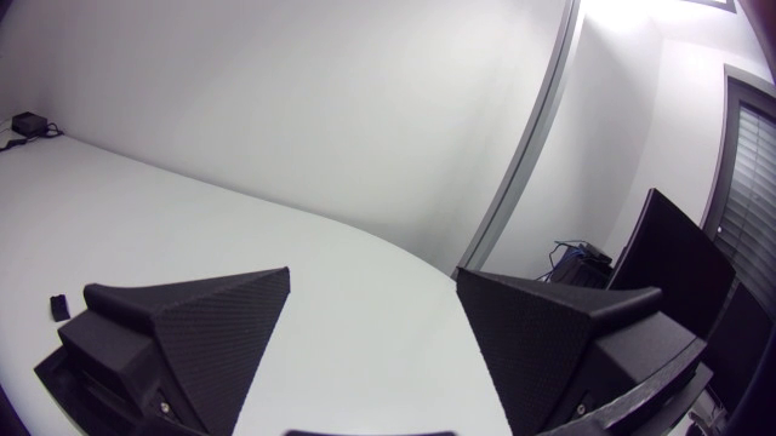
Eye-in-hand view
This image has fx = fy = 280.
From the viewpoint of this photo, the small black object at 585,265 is seventy-seven centimetres away.
